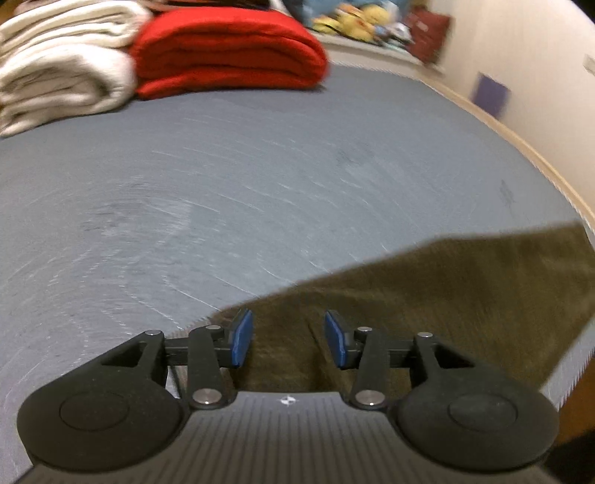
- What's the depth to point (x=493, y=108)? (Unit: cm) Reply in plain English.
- Relative to the camera, point (x=493, y=108) sits at a depth of 109.9 cm.
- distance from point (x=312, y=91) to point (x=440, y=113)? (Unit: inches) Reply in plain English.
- The distance from point (x=312, y=91) to point (x=440, y=113) is 20.8 in.
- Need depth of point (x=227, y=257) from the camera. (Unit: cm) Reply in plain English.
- The camera sees point (x=227, y=257) at a depth of 30.5 cm.
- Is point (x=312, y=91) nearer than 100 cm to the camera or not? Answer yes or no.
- Yes
